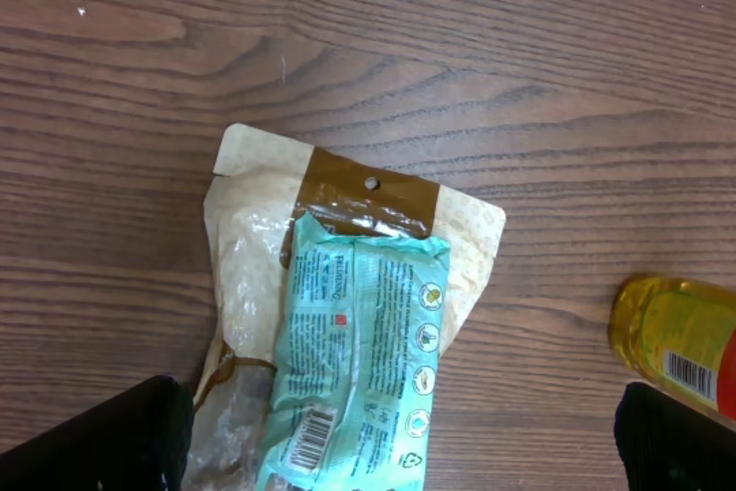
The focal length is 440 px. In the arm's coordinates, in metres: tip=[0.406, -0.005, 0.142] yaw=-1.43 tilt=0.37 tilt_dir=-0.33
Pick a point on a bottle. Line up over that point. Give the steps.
Bottle: at (731, 359)
Going straight down, the gripper lands at: (353, 292)
Offset right in the picture ~ 0.168 m
Offset up in the picture ~ -0.030 m
Picture right, in the arm's axes = (cos(yaw), sin(yaw)) = (cos(-1.43), sin(-1.43)) = (0.140, -0.990)
Picture up, in the arm's axes = (-sin(yaw), cos(yaw)) = (0.990, 0.140)
Move = offset right * picture right + offset up * picture up = 0.168 * (0.140, -0.990) + (-0.030) * (0.990, 0.140) = (-0.006, -0.171) m
Target = tip + move = (0.406, -0.005) + (-0.006, -0.171) = (0.400, -0.176) m
Length of the move = sqrt((-0.006)**2 + (-0.171)**2) = 0.171 m
Lined up to begin with (within 0.02 m)? 0.171 >= 0.02, so no
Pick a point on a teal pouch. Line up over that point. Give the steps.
Teal pouch: at (359, 338)
Going straight down, the gripper lands at: (353, 292)
Offset right in the picture ~ 0.002 m
Offset up in the picture ~ -0.021 m
Picture right, in the arm's axes = (cos(yaw), sin(yaw)) = (cos(-1.43), sin(-1.43)) = (0.140, -0.990)
Picture up, in the arm's axes = (-sin(yaw), cos(yaw)) = (0.990, 0.140)
Move = offset right * picture right + offset up * picture up = 0.002 * (0.140, -0.990) + (-0.021) * (0.990, 0.140) = (-0.021, -0.005) m
Target = tip + move = (0.406, -0.005) + (-0.021, -0.005) = (0.385, -0.010) m
Length of the move = sqrt((-0.021)**2 + (-0.005)**2) = 0.022 m
Lined up to begin with (within 0.02 m)? 0.022 >= 0.02, so no
